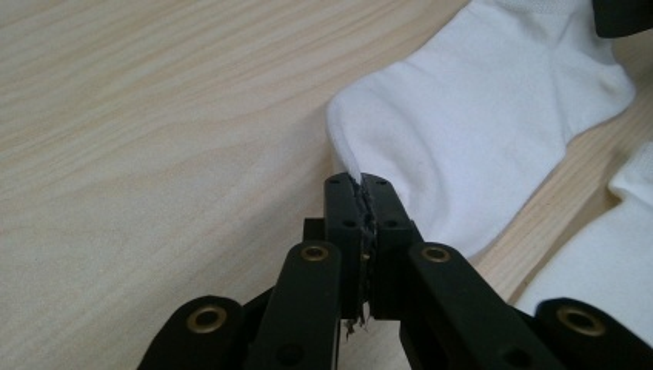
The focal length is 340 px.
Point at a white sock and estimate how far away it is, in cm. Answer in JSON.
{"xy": [456, 124], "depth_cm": 14.2}
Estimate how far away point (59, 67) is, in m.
0.14
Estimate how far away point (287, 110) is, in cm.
14.3
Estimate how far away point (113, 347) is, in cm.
10.2
